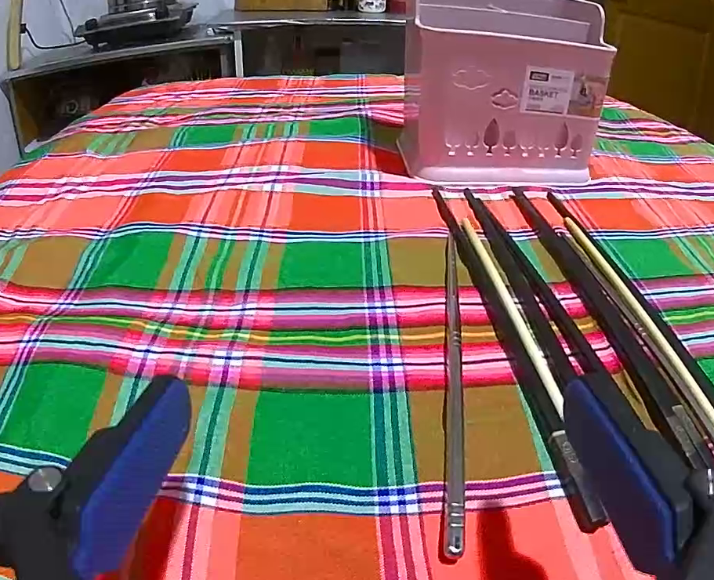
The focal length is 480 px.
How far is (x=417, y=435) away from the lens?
16.6cm

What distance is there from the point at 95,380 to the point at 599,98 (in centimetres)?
35.4

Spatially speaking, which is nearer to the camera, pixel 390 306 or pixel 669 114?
pixel 390 306

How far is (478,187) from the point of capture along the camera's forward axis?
1.068 ft

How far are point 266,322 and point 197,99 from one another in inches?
16.89

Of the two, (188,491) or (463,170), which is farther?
(463,170)

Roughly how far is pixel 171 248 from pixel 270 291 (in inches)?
2.78

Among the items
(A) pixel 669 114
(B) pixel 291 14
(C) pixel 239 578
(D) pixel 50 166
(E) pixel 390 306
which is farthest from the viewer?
(A) pixel 669 114

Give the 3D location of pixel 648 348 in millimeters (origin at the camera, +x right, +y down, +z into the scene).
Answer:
(134, 30, 192)

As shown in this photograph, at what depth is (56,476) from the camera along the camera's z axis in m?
0.070

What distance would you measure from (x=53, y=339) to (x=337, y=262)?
15.0cm

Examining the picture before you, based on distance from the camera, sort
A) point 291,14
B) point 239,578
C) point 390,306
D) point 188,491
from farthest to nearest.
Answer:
point 291,14 > point 390,306 > point 188,491 > point 239,578

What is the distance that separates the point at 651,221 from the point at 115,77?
1.487 metres

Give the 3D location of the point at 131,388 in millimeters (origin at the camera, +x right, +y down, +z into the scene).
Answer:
(-90, 41, 175)

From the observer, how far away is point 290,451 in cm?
16.0

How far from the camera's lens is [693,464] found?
5.51 inches

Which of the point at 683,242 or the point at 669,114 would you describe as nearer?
the point at 683,242

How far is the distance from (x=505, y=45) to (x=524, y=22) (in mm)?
58

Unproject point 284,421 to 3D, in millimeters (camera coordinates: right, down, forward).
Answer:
(-27, 48, 171)

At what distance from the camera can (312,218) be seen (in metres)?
0.286

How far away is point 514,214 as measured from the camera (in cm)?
29.4

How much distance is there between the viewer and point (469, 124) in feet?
1.011

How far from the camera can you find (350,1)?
146.6 cm
